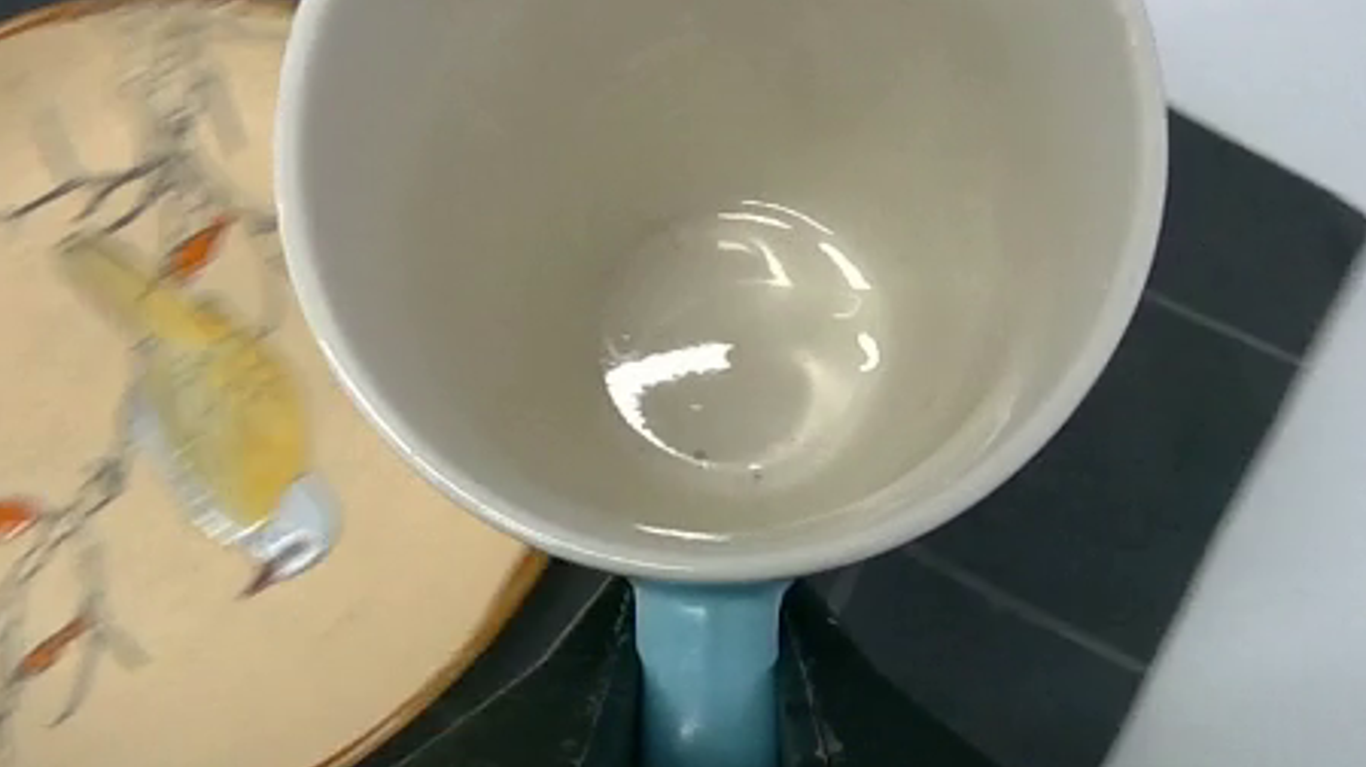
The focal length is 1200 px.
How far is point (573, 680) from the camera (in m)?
0.104
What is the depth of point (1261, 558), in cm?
29.0
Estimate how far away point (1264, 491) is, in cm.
29.5
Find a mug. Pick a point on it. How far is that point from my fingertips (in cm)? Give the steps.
Where the fingertips would meet: pixel (707, 599), depth ≈ 14.9 cm
Mug: pixel (722, 101), depth ≈ 15.0 cm
Ahead = object depth − fingertip depth = 15.0 − 14.9 = 0.1 cm
Right of the fingertips ≈ 0.2 cm
Down from the fingertips ≈ -6.2 cm
Distance = √(ahead² + right² + down²) = √(0.1² + 0.2² + (-6.2)²) = 6.2 cm
